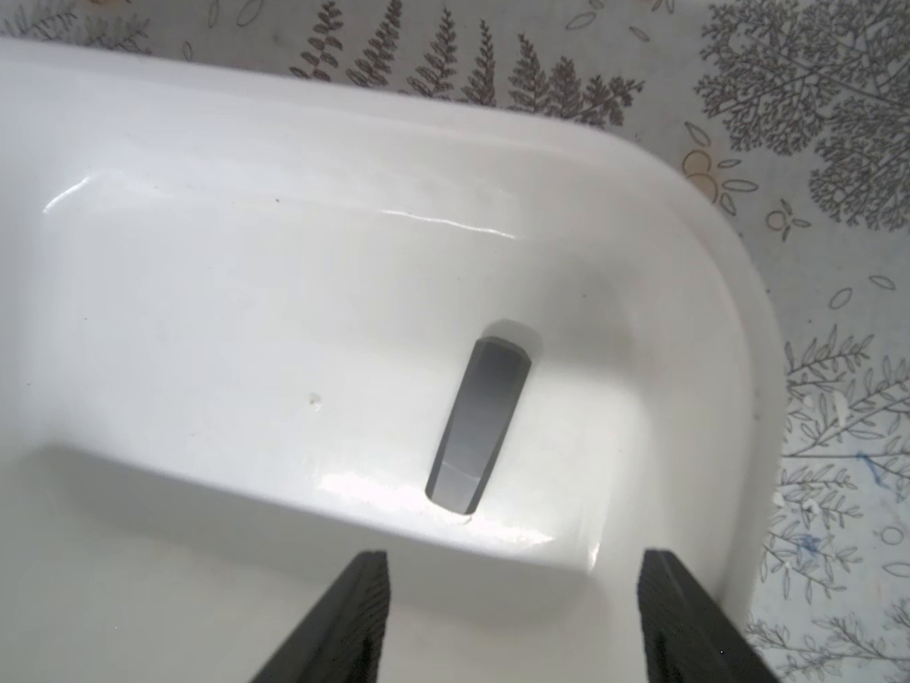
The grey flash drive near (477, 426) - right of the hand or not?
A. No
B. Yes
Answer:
A
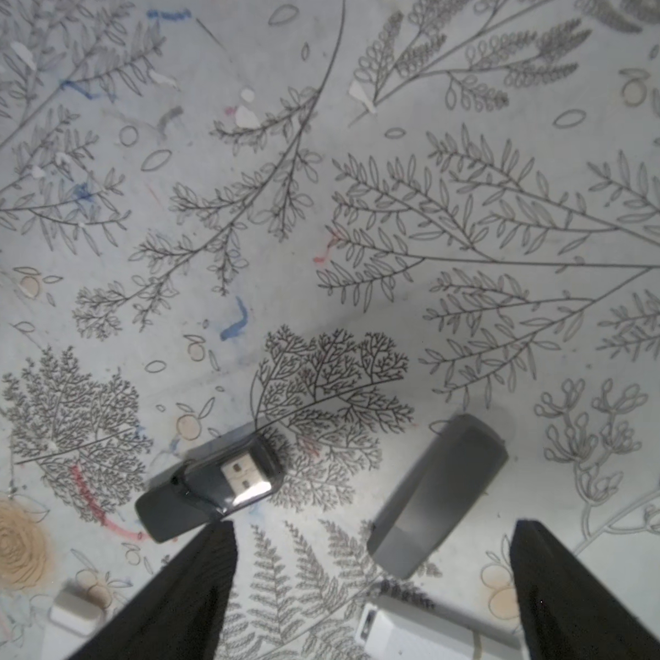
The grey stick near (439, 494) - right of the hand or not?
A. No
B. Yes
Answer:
B
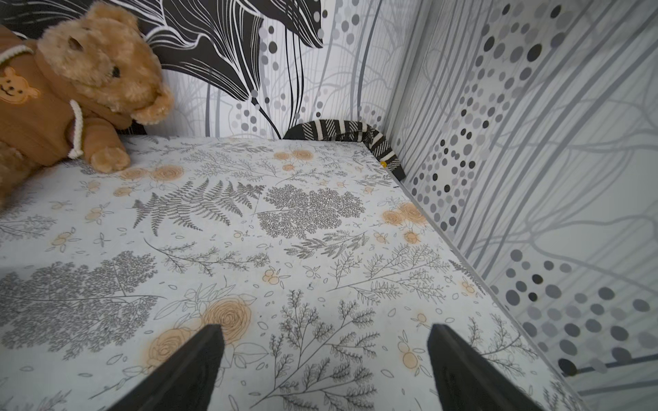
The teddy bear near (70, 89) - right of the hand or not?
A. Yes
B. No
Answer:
B
